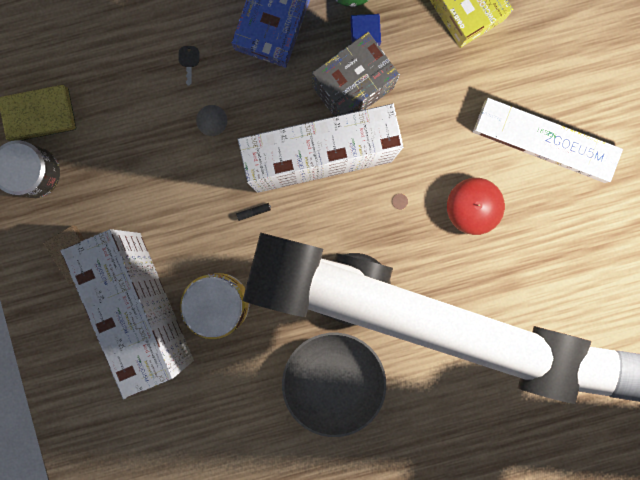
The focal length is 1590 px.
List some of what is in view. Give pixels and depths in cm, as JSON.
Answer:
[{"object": "can", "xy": [27, 170], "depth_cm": 192.3}, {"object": "key", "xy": [189, 60], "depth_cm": 204.3}]

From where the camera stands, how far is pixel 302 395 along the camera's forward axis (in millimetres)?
2034

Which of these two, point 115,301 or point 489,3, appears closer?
point 115,301

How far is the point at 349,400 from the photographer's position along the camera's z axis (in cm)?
203.8

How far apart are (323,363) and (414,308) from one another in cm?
31.0

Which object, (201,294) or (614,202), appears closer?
(201,294)

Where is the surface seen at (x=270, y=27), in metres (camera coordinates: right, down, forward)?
(-0.062, -0.264, 1.978)

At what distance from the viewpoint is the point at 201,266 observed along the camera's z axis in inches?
80.46

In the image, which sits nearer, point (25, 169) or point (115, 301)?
point (115, 301)

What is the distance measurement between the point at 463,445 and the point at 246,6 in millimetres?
622

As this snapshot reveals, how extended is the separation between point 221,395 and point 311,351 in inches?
5.11

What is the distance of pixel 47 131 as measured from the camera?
6.594 feet

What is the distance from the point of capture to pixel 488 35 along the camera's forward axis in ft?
6.715

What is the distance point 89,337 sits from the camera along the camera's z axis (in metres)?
2.043

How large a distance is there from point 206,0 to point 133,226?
0.306 metres

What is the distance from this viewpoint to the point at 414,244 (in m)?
2.044

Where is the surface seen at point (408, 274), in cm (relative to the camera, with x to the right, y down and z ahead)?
(11.4, 4.4, 204.4)

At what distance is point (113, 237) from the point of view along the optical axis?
174.9cm
